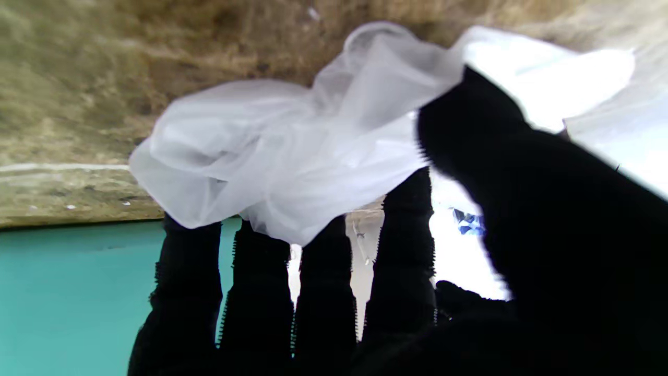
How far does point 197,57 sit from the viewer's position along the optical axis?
6.2 centimetres

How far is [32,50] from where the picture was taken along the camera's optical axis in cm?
5.1

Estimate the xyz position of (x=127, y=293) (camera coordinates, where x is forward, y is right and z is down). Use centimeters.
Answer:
(17.2, -11.9, 6.5)

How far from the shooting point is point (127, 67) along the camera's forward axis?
0.198 feet

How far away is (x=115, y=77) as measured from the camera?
6.3cm

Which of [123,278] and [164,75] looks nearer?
[164,75]

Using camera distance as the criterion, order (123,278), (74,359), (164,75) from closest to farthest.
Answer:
(164,75), (74,359), (123,278)

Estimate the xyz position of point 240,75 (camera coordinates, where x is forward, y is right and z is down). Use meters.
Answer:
(0.071, -0.021, -0.027)

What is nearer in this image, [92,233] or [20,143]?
[20,143]

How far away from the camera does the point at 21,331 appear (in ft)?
0.451

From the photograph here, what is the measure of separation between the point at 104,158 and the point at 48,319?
0.374 feet

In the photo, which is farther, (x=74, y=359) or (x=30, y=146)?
(x=74, y=359)

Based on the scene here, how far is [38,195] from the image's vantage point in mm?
117

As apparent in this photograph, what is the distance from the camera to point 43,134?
0.251ft

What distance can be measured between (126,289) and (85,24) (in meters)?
0.172

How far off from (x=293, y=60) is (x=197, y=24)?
2.2 cm

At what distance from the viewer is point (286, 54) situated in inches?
2.62

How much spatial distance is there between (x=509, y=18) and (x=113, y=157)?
0.126m

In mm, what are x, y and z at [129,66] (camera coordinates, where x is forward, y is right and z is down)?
(60, -41, -26)

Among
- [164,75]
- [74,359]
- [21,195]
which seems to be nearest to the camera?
[164,75]

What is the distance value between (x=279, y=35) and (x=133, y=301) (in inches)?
7.28

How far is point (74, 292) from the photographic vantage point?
0.156 m
